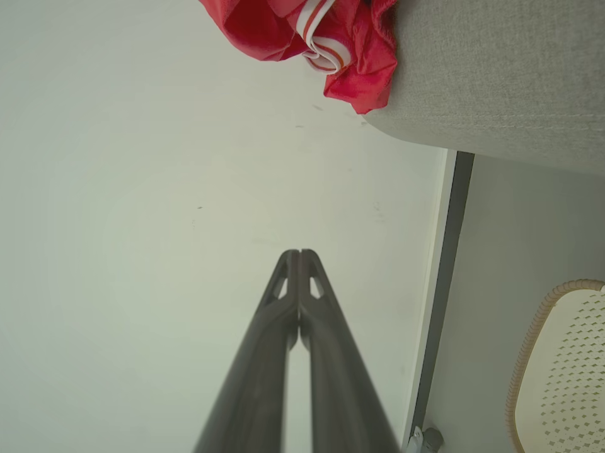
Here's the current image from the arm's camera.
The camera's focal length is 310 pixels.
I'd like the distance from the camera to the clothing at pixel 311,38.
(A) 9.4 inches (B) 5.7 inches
(A) 9.4 inches
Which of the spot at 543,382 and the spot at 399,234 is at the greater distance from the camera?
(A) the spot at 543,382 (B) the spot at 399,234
(B) the spot at 399,234
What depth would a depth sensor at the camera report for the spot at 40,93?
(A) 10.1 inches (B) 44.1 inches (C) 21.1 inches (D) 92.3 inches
(C) 21.1 inches
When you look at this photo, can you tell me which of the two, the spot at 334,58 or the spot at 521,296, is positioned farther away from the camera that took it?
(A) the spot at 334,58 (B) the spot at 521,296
(B) the spot at 521,296
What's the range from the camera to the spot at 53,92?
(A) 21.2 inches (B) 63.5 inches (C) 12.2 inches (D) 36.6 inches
(A) 21.2 inches
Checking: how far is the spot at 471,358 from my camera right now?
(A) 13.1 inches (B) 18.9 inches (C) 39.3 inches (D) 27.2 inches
(D) 27.2 inches
